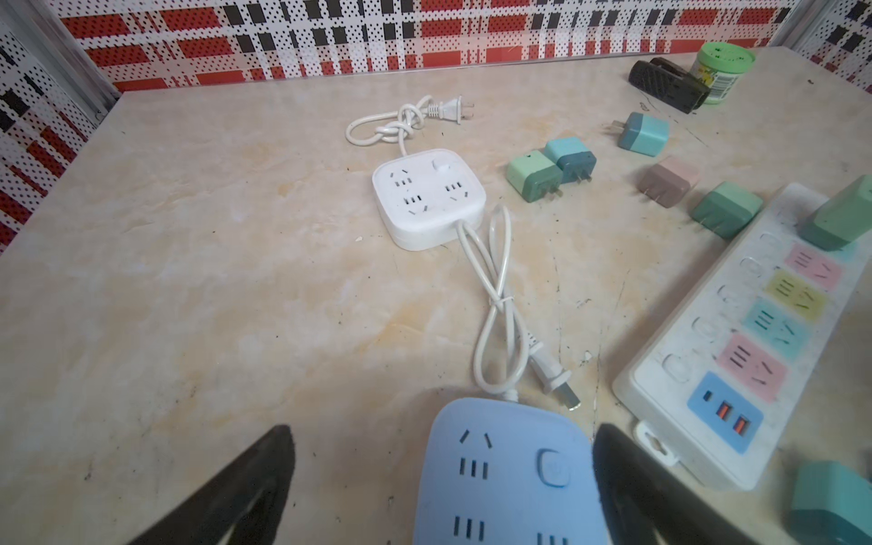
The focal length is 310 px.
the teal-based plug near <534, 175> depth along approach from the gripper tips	25.9 cm
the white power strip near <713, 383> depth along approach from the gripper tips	8.3 cm
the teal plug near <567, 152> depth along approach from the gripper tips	29.0 cm
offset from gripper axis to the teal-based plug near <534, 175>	right 9.8 cm; up 2.8 cm
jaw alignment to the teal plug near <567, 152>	right 14.1 cm; up 4.5 cm
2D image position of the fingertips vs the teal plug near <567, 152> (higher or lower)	lower
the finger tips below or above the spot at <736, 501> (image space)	above
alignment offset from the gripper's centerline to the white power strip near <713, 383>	right 17.8 cm; down 6.3 cm
